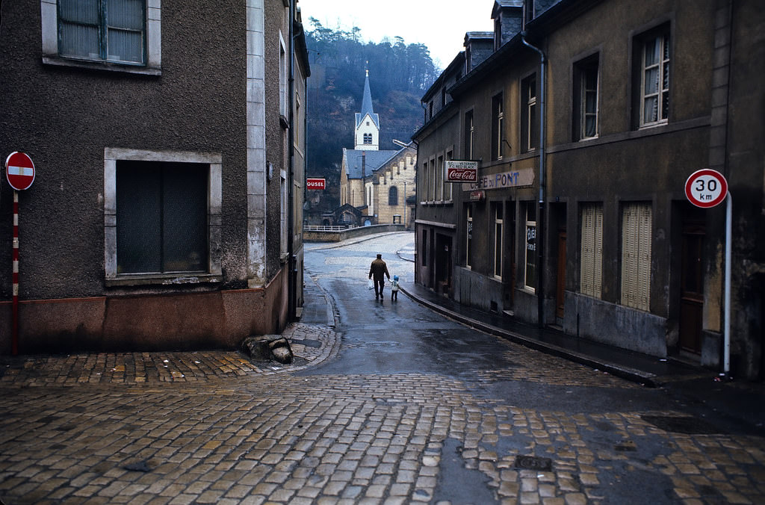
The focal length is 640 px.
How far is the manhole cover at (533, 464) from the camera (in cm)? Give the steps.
Edge pixels: (514, 461), (552, 465)
Real size ≈ 32.2 cm
Apparent size = sqrt((552 - 514)^2 + (465 - 461)^2) = 38 px
Distance = focal length * real size / apparent size = 640 * 32.2 / 38 = 542.3 cm
